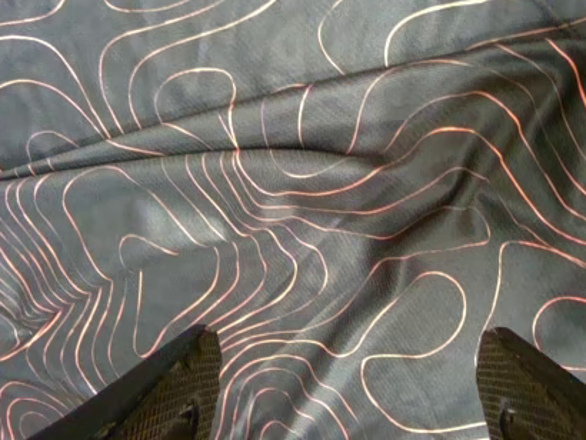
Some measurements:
Going 15 cm along the direction the fingers point: short of the patterned fabric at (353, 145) still? Answer yes or no.
no

How far above or below the gripper's pointing line does the patterned fabric sit in the in-hand camera? Use centimeters. Positive means up.
+0.3

